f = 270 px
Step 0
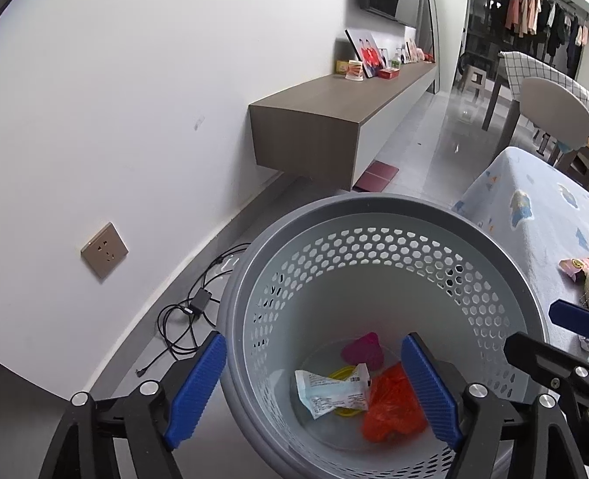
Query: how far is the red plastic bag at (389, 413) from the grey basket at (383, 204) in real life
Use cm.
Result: 23.2 cm.
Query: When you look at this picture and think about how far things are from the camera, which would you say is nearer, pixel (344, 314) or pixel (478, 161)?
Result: Pixel (344, 314).
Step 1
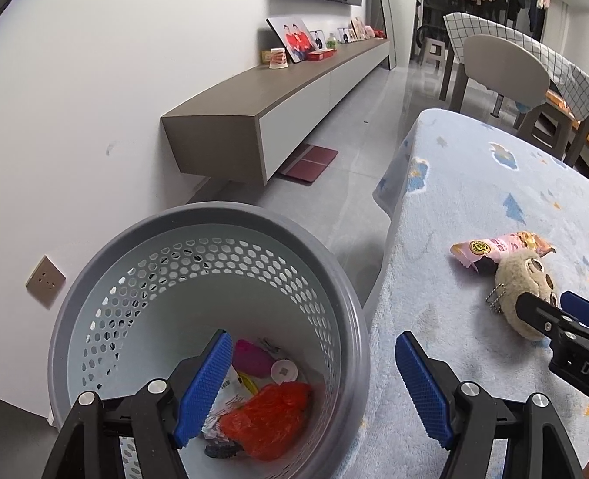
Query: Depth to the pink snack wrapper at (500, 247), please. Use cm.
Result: 18.0 cm.
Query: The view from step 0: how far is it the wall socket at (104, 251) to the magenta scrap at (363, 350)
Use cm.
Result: 50.6 cm.
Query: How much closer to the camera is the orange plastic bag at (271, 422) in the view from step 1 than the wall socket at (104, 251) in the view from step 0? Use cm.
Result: 17.7 cm.
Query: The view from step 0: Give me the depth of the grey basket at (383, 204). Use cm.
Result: 25.0 cm.
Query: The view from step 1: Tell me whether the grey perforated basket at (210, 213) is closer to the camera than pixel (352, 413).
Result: No.
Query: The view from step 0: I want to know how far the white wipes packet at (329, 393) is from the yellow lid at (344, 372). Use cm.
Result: 5.3 cm.
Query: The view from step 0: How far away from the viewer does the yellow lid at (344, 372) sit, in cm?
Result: 34.5 cm.
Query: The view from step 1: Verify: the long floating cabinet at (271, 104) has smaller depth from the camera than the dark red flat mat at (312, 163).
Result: Yes.
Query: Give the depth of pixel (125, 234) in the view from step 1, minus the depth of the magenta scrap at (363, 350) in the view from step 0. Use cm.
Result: -13.2 cm.
